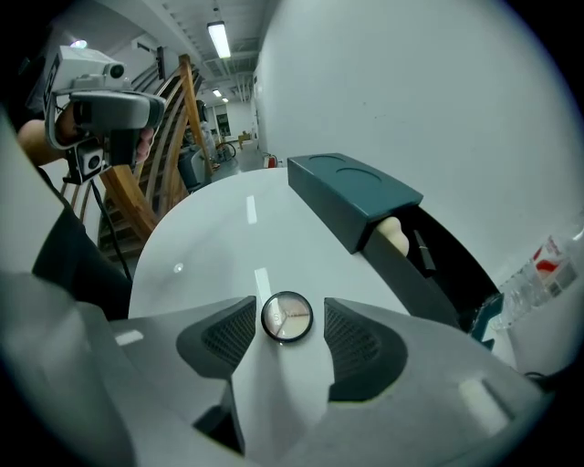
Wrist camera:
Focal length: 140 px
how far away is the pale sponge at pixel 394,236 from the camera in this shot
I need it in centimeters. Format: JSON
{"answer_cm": 14.8}

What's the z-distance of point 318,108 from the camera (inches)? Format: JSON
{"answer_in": 20.5}

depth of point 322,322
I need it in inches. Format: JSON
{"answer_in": 4.9}

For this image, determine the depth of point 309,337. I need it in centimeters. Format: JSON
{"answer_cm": 11.6}

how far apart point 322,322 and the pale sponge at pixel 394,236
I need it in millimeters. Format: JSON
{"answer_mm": 132}

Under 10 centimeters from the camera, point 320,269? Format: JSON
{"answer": false}

